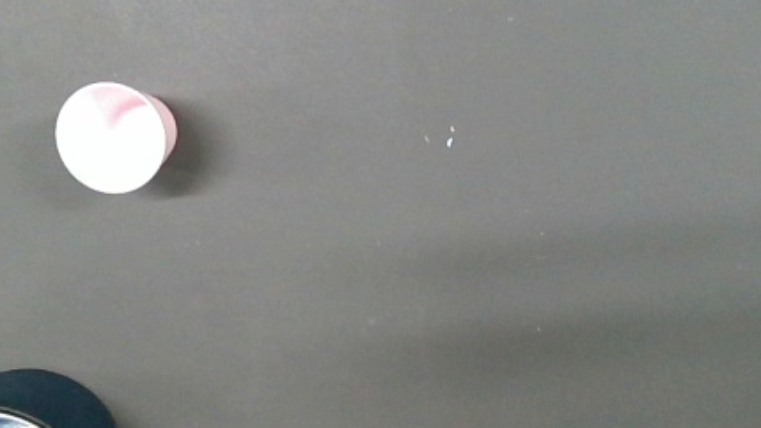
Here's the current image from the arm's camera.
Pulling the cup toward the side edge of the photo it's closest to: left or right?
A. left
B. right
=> A
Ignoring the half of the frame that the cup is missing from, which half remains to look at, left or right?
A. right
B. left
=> B
